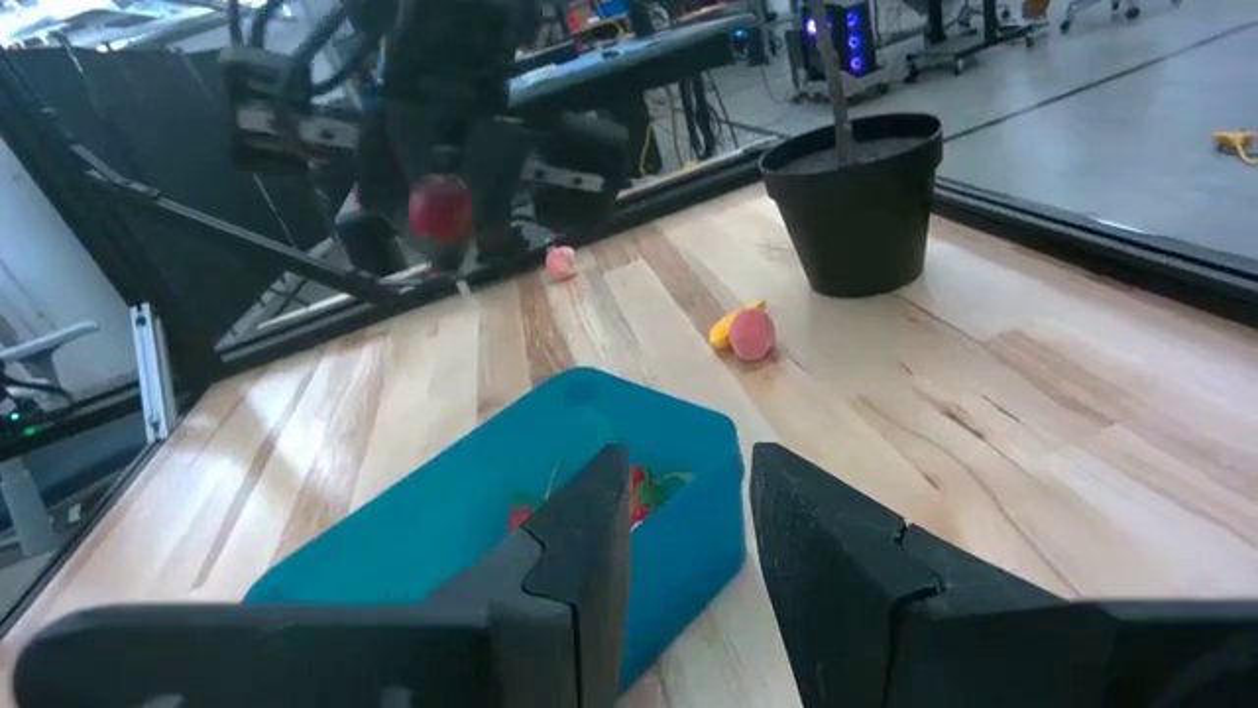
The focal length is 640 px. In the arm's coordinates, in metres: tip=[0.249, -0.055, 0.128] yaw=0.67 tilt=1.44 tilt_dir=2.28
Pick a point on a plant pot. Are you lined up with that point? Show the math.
Plant pot: pixel (854, 207)
Going straight down, the gripper lands: below the image
Offset right in the image ≈ 0.116 m
Offset up in the image ≈ 0.319 m
Image right, in the arm's axes = (cos(yaw), sin(yaw)) = (cos(0.67), sin(0.67)) = (0.784, 0.621)
Image up, in the arm's axes = (-sin(yaw), cos(yaw)) = (-0.621, 0.784)
Move = offset right * image right + offset up * image up = 0.116 * (0.784, 0.621) + 0.319 * (-0.621, 0.784) = (-0.107, 0.322) m
Target = tip + move = (0.249, -0.055) + (-0.107, 0.322) = (0.142, 0.267) m
Length of the move = sqrt((-0.107)^2 + 0.322^2) = 0.339 m
Lined up (within 0.02 m)? 0.339 >= 0.02, so no
